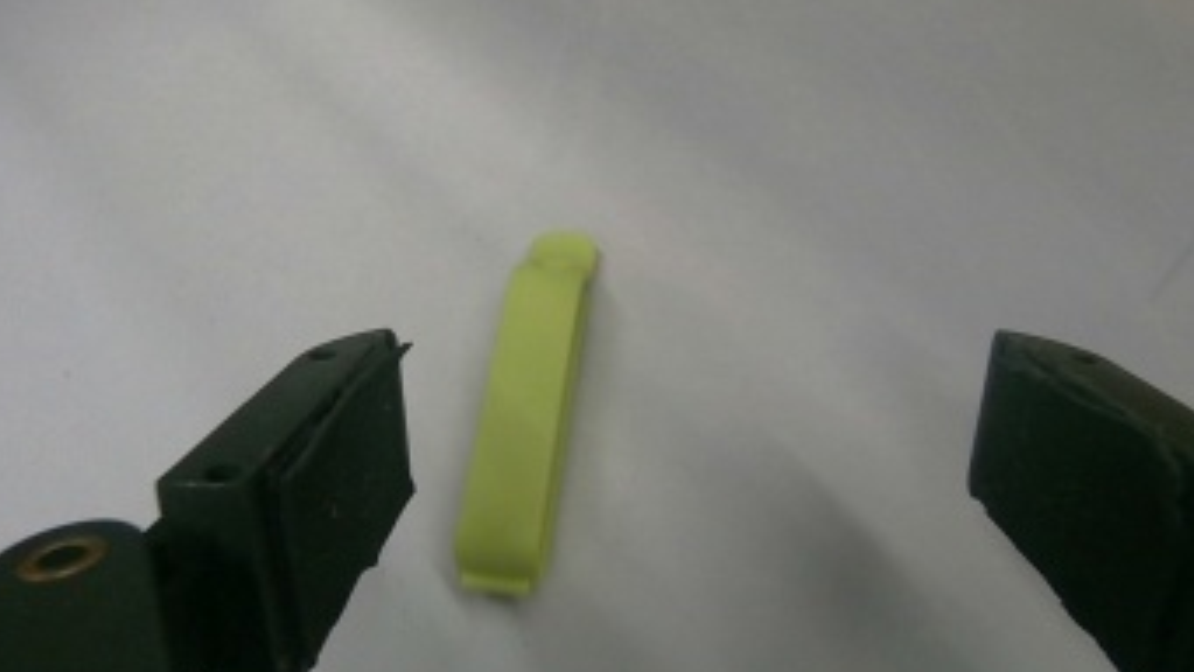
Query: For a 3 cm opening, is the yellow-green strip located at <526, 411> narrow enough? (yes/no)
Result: yes
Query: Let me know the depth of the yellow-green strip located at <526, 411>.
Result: 4.8 in
